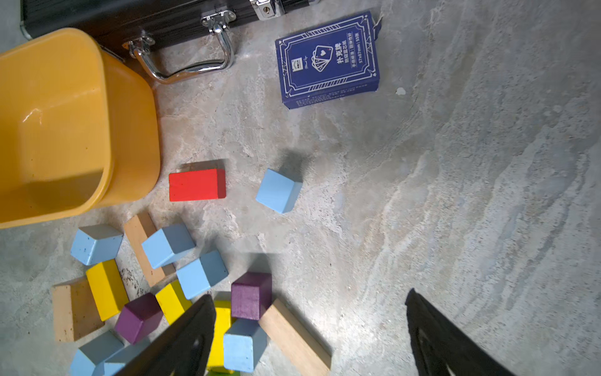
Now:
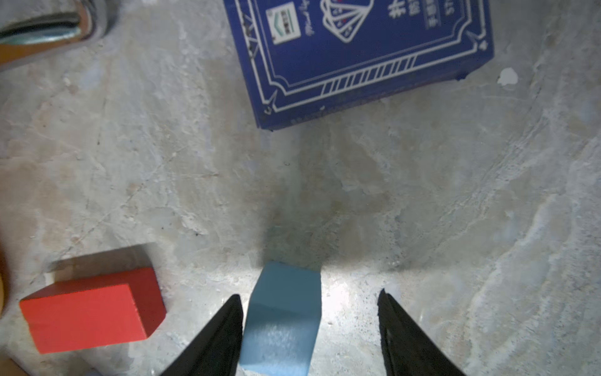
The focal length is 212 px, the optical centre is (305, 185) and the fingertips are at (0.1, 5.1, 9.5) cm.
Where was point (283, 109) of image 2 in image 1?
[293, 95]
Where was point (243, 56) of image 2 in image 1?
[280, 75]
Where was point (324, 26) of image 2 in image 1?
[312, 65]
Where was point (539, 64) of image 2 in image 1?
[416, 86]
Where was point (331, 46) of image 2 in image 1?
[314, 73]
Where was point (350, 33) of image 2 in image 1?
[321, 68]
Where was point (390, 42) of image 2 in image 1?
[336, 72]
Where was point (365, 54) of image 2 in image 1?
[326, 76]
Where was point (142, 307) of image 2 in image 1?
[218, 183]
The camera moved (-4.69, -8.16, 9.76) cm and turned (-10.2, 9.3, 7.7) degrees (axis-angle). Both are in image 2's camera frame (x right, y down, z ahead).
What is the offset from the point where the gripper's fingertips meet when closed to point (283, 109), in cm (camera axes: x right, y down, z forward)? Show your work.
In image 1: (293, 95)
Lens distortion: small, but non-square pixels can throw off triangulation
Depth by eye ~ 8.1 cm
Right of the camera ~ -0.8 cm
Down from the camera ~ -2.7 cm
Offset = (right, down, depth) - fingertips = (-0.8, -2.7, 8.1) - (0.1, 5.1, 9.5) = (-0.9, -7.8, -1.4) cm
If I closed now, would that point be between the fingertips? no
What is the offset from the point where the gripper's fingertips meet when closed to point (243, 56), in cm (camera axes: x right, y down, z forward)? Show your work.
In image 1: (280, 75)
Lens distortion: small, but non-square pixels can throw off triangulation
Depth by eye ~ 7.9 cm
Right of the camera ~ -2.3 cm
Down from the camera ~ -4.5 cm
Offset = (right, down, depth) - fingertips = (-2.3, -4.5, 7.9) - (0.1, 5.1, 9.5) = (-2.4, -9.6, -1.6) cm
If I closed now, would that point be between the fingertips? no
